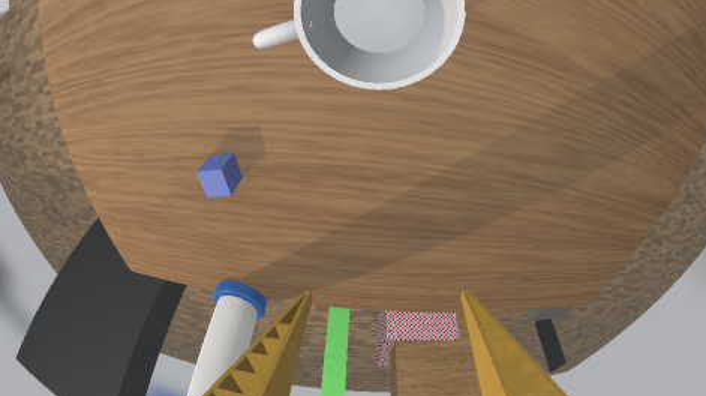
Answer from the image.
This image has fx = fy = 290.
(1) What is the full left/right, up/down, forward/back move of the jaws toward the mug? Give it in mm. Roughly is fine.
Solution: left 9, up 134, forward 130
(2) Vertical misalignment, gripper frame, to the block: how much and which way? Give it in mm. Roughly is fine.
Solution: up 11
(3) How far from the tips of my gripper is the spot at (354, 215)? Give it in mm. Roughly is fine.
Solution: 201
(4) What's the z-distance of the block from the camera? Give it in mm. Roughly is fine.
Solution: 227
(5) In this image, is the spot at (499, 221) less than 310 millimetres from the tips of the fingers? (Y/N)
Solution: Y.
